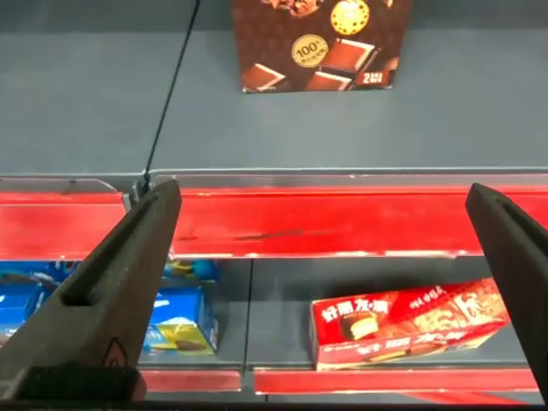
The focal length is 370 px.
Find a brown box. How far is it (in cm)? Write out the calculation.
Position in the image: (317, 45)
Edge pixels: (238, 46), (401, 46)
Apparent span = 401 - 238 = 163 px
True span ≈ 8.6 cm
Distance from the camera = focal length * true span / apparent span = 370 * 8.6 / 163 = 19.5 cm
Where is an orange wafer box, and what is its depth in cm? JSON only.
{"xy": [376, 327], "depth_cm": 42.8}
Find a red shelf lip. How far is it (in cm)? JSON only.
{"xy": [442, 380], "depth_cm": 49.2}
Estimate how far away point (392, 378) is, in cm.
49.4
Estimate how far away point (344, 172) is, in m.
0.18
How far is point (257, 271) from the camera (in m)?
0.59
